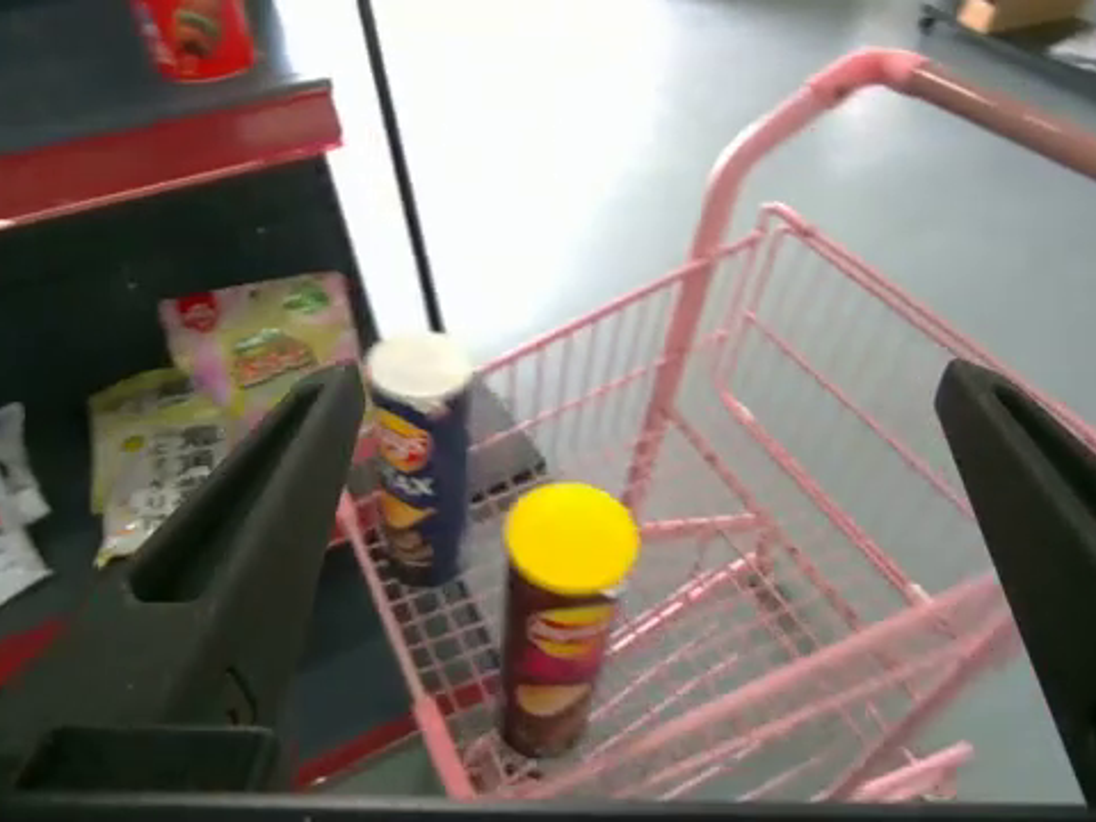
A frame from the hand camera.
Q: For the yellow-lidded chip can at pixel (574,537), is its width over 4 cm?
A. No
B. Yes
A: B
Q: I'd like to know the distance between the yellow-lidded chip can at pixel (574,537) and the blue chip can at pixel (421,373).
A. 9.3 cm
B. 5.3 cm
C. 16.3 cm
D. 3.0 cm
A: C
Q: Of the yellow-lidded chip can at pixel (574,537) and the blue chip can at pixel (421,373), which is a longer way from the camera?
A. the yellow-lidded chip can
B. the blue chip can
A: B
